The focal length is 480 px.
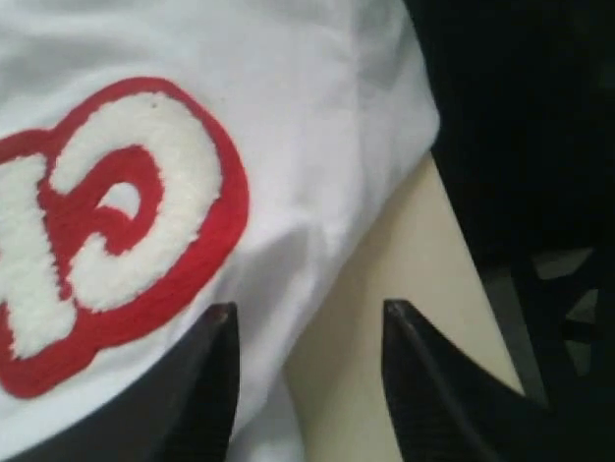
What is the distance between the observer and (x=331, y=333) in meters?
0.18

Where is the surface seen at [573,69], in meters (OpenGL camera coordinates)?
(0.157, 0.096, -0.286)

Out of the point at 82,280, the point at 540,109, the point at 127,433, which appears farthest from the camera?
the point at 540,109

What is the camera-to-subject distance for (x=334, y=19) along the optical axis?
0.20 metres

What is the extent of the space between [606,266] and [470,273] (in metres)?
0.12

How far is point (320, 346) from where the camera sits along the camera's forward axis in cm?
18.3

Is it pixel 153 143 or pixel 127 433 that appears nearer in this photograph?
pixel 127 433

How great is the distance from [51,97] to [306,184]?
0.10m

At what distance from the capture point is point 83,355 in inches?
6.37

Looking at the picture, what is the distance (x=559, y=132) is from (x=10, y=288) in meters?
0.31

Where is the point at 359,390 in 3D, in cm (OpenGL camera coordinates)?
(1.9, -5.9, -18.2)

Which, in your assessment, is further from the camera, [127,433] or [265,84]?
[265,84]

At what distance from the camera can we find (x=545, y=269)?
13.86 inches

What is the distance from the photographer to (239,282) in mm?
165

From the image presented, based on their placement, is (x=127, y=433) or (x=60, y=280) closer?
(x=127, y=433)

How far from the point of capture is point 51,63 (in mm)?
179

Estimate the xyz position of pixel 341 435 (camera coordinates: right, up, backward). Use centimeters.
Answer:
(1.2, -7.3, -17.9)

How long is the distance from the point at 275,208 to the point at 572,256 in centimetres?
26.5

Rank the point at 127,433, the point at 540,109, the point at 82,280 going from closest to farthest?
the point at 127,433
the point at 82,280
the point at 540,109

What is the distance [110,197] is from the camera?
0.17 meters

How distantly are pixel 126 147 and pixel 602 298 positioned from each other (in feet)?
0.78

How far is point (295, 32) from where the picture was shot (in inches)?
7.83
